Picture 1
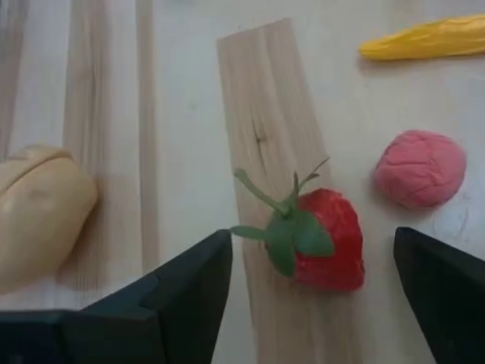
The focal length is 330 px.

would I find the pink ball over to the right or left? right
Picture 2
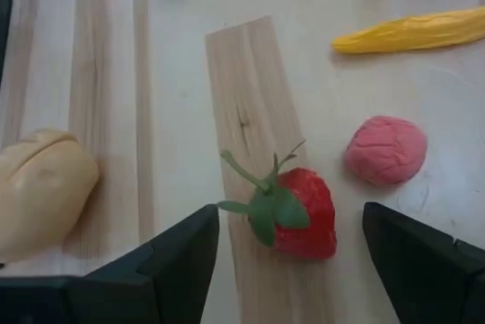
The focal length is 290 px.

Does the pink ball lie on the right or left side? right
